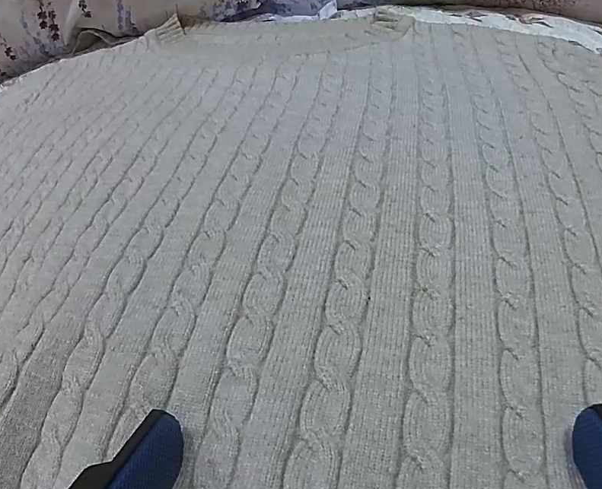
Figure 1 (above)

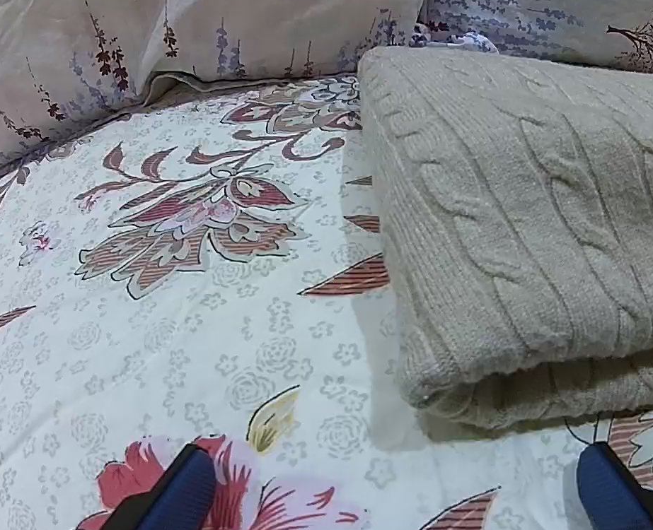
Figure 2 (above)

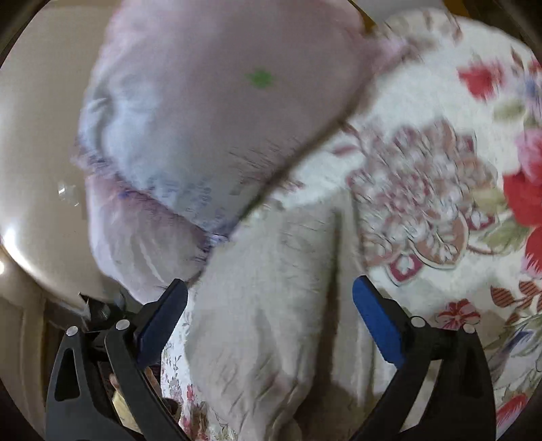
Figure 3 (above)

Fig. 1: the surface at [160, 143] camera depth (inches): 9.2
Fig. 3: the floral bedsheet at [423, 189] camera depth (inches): 4.6
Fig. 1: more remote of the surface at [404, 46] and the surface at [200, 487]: surface at [404, 46]
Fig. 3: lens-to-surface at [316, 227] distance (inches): 7.7
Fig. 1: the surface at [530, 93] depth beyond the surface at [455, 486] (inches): 5.3
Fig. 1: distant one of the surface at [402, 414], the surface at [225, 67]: surface at [225, 67]
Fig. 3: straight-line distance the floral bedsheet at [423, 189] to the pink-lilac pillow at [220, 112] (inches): 8.5
